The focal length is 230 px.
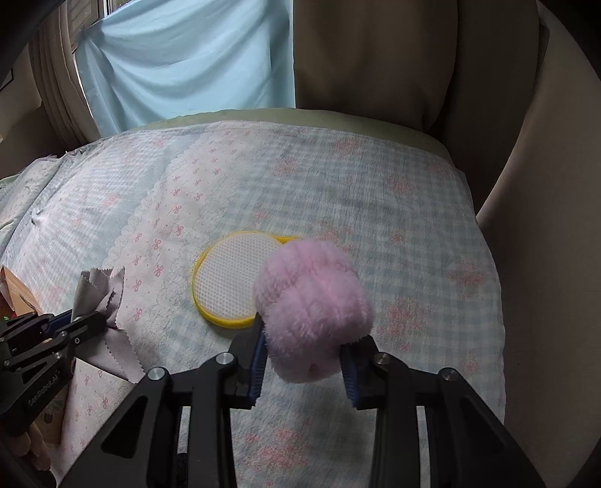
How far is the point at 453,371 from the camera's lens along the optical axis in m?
0.065

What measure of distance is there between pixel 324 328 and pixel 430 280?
0.186m

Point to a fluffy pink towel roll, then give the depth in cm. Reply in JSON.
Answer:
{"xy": [313, 304], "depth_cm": 8.8}

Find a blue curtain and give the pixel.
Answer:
(188, 60)

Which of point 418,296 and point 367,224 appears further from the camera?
point 367,224

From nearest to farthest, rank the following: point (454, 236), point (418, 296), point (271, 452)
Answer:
point (271, 452) < point (418, 296) < point (454, 236)

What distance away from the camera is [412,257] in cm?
23.4

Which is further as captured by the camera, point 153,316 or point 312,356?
point 153,316

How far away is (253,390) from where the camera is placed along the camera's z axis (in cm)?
7.0

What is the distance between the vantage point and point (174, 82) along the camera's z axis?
629mm

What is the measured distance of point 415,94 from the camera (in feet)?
1.186

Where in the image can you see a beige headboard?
[375,56]

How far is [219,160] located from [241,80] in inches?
21.24

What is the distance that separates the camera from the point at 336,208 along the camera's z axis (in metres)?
0.280

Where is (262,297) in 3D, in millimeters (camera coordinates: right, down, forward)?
(-18, 18, 103)

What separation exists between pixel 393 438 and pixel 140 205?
1.390 feet

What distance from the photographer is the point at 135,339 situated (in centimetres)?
19.5

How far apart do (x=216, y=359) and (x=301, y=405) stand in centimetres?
12.3

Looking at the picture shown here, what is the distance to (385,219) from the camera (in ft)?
0.871

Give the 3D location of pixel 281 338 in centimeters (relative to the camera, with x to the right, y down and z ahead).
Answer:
(-0.8, 3.3, 9.1)
